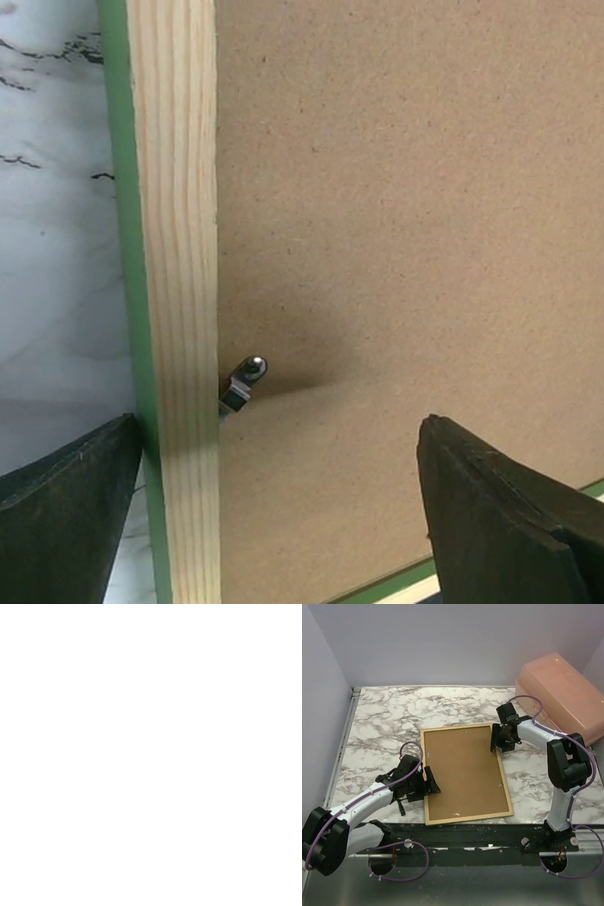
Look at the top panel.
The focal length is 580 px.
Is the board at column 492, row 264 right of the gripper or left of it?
right
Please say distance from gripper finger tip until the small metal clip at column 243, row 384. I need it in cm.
around 1.6 cm
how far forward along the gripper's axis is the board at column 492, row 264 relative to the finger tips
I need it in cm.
around 5.8 cm
